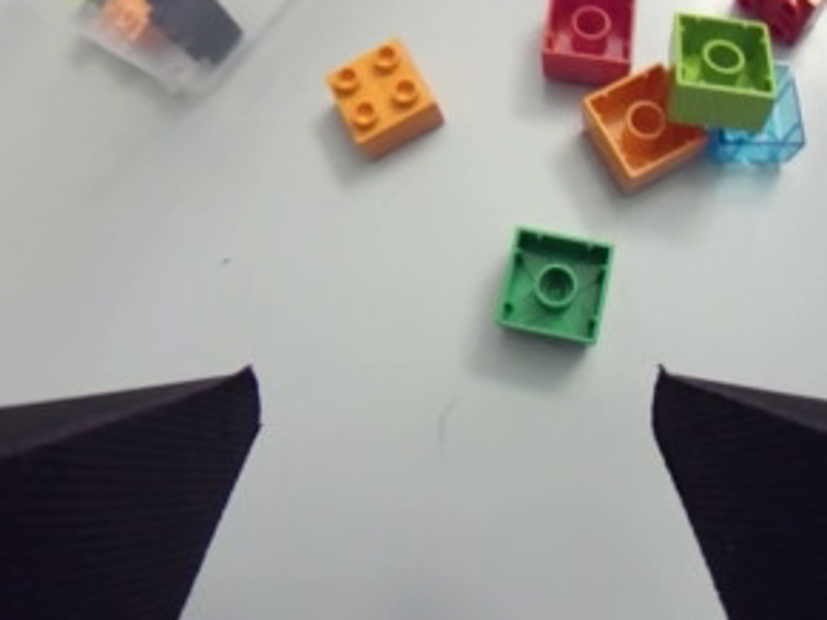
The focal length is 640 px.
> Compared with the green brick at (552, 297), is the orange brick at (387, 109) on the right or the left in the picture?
left
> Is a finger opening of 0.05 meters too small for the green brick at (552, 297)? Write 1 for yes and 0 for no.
0
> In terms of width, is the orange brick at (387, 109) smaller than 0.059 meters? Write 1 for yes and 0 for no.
1
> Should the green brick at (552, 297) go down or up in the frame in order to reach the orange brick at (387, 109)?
up
